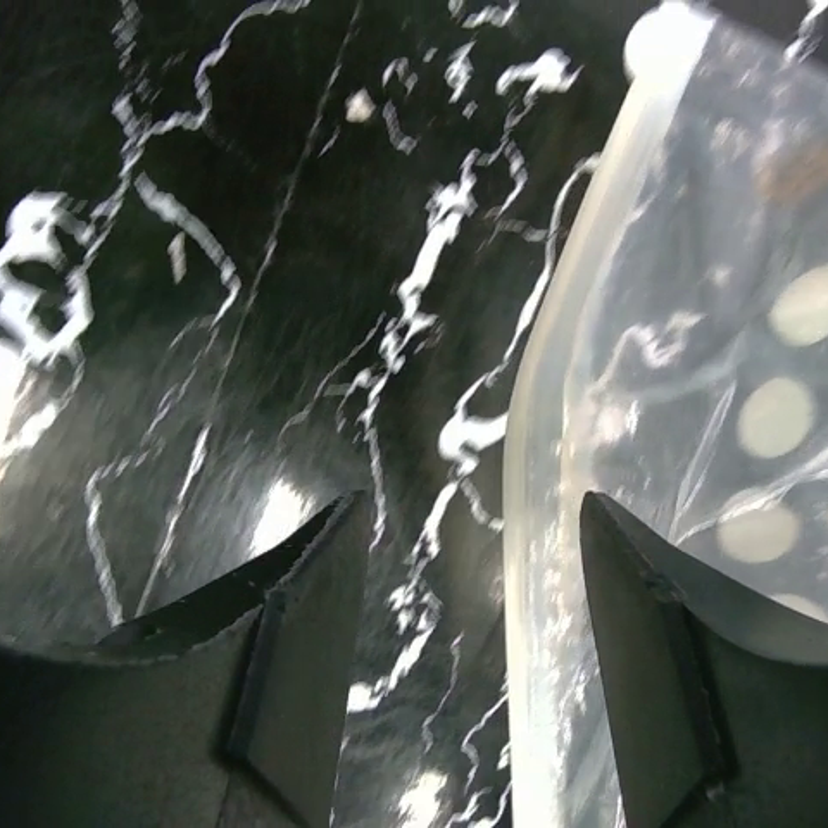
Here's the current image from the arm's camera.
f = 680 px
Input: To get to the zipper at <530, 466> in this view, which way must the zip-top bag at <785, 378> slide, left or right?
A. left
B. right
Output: A
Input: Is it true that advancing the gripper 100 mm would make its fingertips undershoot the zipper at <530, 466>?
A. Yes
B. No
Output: B
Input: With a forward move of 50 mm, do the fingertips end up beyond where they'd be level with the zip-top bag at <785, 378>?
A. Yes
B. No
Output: B
